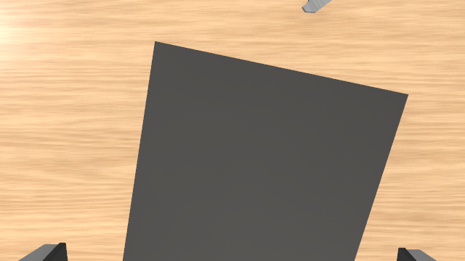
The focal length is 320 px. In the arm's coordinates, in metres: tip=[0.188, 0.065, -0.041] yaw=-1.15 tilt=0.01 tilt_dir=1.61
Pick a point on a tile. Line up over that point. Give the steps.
Tile: at (255, 161)
Spot straight below the gripper: (234, 188)
Gap right in the image ~ 0.010 m
Gap up in the image ~ 0.012 m
Image right, in the arm's axes = (cos(yaw), sin(yaw)) = (cos(-1.15), sin(-1.15)) = (0.408, -0.913)
Image up, in the arm's axes = (-sin(yaw), cos(yaw)) = (0.913, 0.408)
Move = gap right * image right + gap up * image up = 0.010 * (0.408, -0.913) + 0.012 * (0.913, 0.408) = (0.015, -0.004) m
New position = tip + move = (0.188, 0.065) + (0.015, -0.004) = (0.203, 0.061) m
Distance to move = sqrt(0.015**2 + (-0.004)**2) = 0.016 m
Lined up before moving (within 0.02 m)? 0.016 < 0.02, so yes
